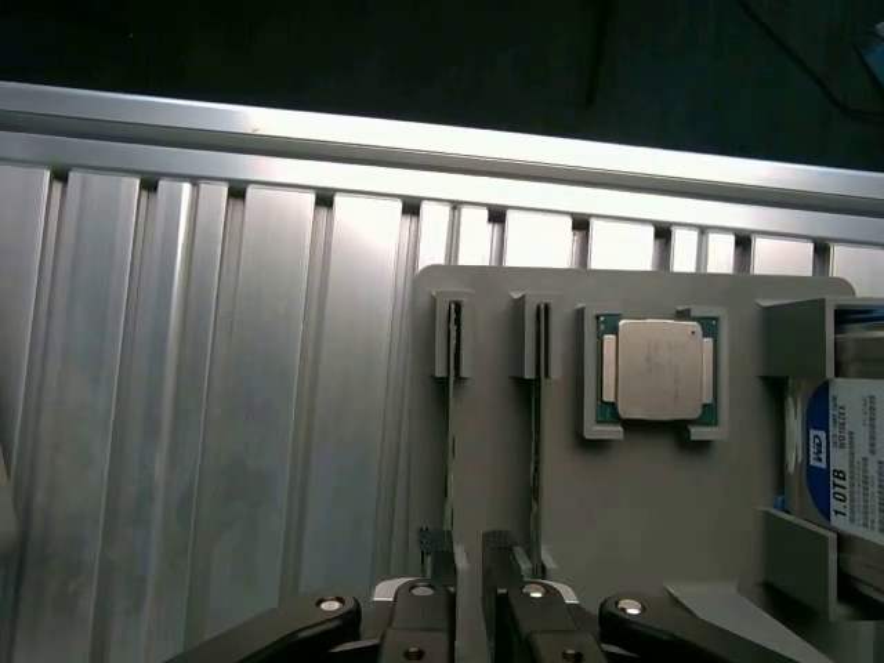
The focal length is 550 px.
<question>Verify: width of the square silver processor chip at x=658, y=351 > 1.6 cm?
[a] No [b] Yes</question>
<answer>b</answer>
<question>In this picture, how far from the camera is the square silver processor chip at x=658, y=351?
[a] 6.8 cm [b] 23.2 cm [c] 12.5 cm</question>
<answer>b</answer>
